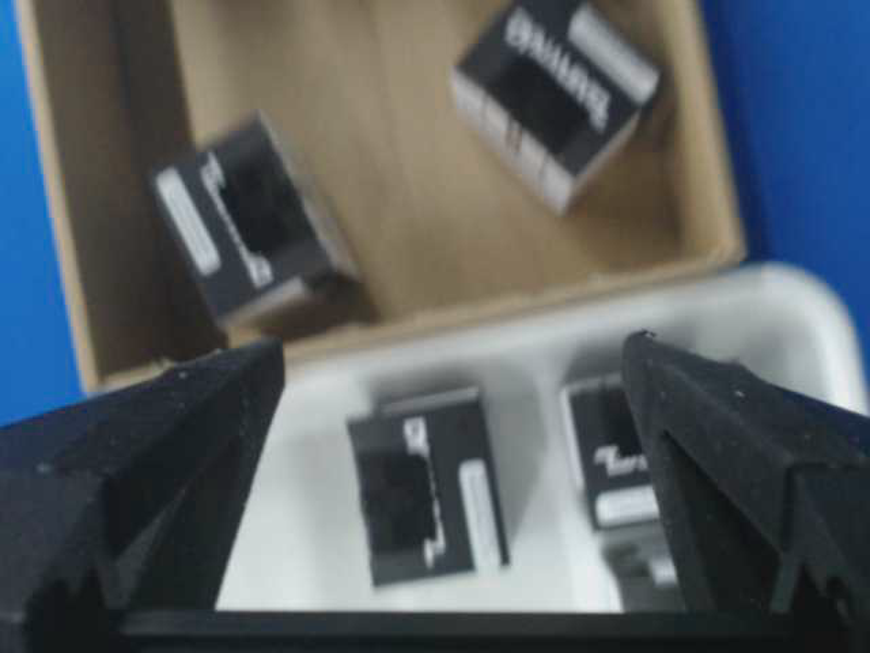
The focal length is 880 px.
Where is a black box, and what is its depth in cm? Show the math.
Location: (422, 455)
Opposite edges: (412, 399), (442, 575)
Apparent span = √((442 − 412)² + (575 − 399)²) = 179 px
Actual span ≈ 5.9 cm
Depth = focal length × actual span ÷ apparent span = 880 × 5.9 ÷ 179 = 29.0 cm
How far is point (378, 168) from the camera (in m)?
0.359
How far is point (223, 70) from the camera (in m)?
0.365
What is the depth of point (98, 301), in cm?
30.7
